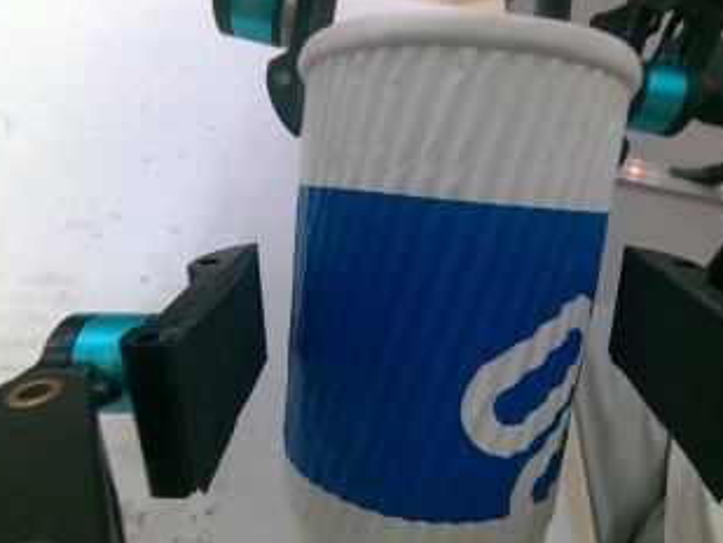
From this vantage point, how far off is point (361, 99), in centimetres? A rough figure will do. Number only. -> 7
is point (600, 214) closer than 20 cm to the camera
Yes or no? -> Yes.
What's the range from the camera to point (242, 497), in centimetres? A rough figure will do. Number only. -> 20
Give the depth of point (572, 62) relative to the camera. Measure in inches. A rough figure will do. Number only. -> 3
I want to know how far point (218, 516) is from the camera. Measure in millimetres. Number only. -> 195
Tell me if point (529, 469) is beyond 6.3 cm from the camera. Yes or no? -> Yes.
